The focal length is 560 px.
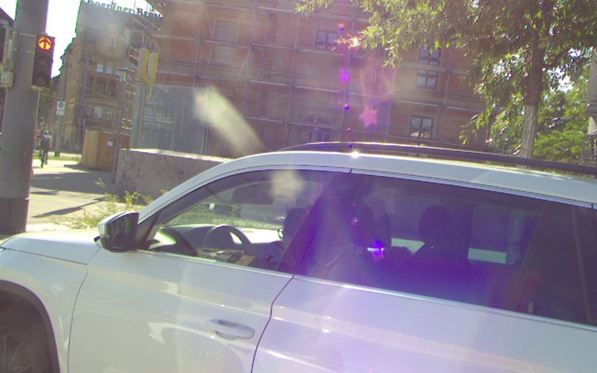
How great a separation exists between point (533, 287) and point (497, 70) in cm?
312

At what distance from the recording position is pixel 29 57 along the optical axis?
9347 millimetres

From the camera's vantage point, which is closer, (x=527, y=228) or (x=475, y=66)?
(x=527, y=228)

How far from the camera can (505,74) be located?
217 inches

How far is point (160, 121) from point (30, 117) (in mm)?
15965

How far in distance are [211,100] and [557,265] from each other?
24047mm

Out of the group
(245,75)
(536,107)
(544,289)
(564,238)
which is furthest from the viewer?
(245,75)

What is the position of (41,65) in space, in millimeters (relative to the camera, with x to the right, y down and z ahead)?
(-4029, -1835, 9253)

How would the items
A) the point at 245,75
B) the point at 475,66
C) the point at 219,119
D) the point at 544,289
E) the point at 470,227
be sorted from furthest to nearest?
1. the point at 245,75
2. the point at 219,119
3. the point at 475,66
4. the point at 544,289
5. the point at 470,227

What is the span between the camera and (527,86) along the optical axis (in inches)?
181

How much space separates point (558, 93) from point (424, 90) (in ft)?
93.0

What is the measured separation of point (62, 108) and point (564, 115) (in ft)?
136

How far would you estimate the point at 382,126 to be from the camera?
32.9m

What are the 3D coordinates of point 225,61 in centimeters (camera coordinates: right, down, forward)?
(-431, -729, 3421)

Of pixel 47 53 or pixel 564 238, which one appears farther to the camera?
pixel 47 53

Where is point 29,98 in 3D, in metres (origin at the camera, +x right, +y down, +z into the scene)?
(-4.28, -1.36, 9.40)

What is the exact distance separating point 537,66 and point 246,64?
30296 mm

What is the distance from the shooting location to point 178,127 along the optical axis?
25108mm

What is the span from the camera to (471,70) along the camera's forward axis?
4.93 meters

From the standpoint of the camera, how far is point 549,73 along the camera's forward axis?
5050 millimetres

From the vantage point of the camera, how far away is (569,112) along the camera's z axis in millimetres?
5207

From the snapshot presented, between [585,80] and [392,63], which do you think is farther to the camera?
[392,63]

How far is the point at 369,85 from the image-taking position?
1234 inches
